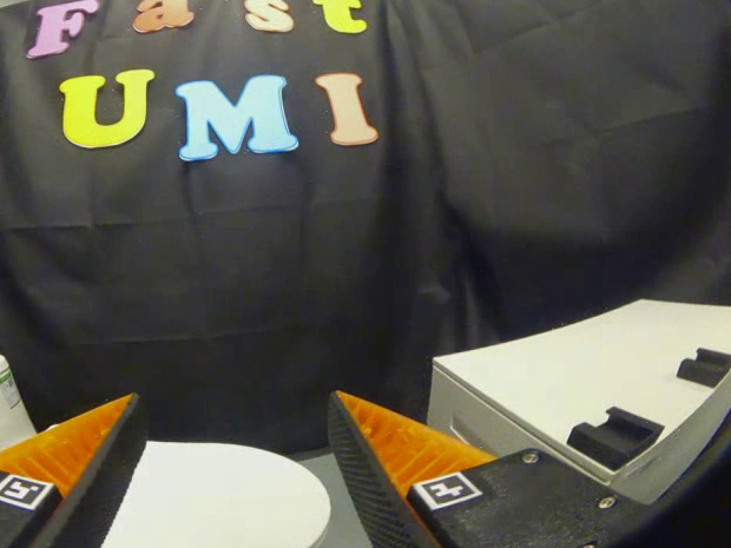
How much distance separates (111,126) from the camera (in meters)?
0.87

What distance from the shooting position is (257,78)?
104.9 cm

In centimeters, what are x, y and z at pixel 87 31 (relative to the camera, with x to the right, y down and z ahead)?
(-85.5, -94.7, 79.1)

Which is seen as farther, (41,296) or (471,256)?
(471,256)

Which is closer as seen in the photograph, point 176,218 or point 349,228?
point 176,218

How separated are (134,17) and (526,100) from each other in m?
1.33

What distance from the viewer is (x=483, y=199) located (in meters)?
1.15

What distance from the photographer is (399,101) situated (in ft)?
4.06

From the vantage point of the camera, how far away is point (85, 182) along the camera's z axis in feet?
2.78

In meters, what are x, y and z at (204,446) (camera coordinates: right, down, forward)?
(-0.227, 0.321, 0.519)

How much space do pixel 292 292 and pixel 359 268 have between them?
231mm

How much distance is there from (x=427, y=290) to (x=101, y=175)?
1.10 meters

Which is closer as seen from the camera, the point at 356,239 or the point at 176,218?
the point at 176,218

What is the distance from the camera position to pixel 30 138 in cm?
74.8

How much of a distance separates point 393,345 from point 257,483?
91.2cm

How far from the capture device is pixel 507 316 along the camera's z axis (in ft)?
3.82

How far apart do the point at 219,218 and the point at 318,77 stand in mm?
650

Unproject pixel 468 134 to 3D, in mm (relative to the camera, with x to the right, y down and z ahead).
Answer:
(364, -492, 1163)

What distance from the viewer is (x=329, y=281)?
119.3 cm

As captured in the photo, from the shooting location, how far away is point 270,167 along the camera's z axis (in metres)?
1.08

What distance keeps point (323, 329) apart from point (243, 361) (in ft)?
0.89
